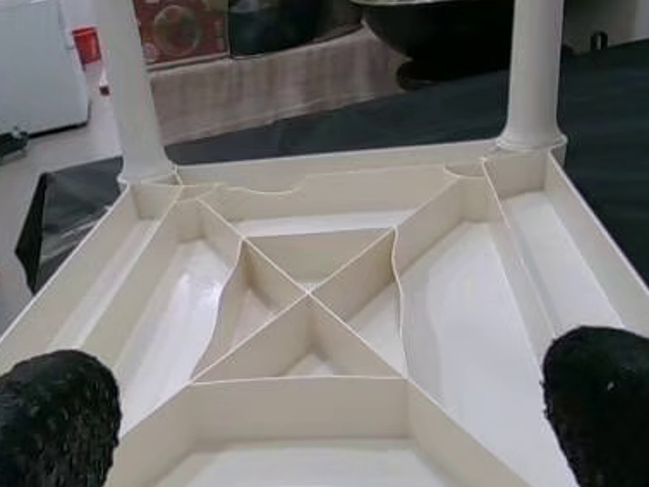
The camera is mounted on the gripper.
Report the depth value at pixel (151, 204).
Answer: 57.5 cm
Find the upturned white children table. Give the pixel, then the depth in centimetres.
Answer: (321, 396), 30.4 cm
